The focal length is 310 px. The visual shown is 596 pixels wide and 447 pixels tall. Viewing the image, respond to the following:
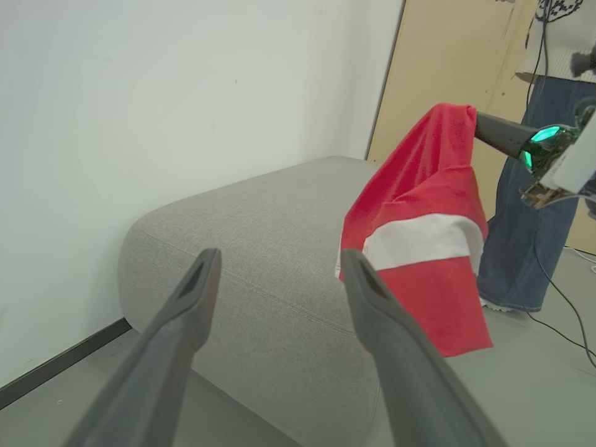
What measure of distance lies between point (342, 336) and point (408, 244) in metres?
0.202

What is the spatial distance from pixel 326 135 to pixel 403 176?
1070mm

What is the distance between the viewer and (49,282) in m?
0.523

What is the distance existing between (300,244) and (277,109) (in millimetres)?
573

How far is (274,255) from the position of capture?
48.1cm

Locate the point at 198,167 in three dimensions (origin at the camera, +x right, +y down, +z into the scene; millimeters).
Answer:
(-242, -135, 731)

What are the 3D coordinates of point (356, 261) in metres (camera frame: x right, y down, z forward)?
(0.019, 0.012, 0.099)

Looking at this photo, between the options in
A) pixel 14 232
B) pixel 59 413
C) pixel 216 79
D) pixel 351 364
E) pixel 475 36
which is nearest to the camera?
pixel 351 364

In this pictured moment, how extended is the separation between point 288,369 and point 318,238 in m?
0.213

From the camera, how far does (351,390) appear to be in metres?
0.394

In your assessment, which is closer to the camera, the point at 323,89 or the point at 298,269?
the point at 298,269

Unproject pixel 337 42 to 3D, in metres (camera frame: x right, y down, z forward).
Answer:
(0.147, -0.674, 1.114)

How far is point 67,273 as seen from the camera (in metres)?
0.549

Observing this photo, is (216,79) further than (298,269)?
Yes

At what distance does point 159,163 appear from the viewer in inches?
24.83

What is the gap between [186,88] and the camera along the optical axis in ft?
2.034

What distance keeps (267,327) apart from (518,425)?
2.091 ft

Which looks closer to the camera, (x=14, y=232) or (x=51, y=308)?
(x=14, y=232)

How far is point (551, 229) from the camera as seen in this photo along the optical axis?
2.791 ft

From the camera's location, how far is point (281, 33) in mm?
815

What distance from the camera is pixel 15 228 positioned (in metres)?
0.446

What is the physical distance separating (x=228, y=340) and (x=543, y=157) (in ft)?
1.419

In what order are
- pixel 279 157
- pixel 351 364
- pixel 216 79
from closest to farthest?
pixel 351 364, pixel 216 79, pixel 279 157
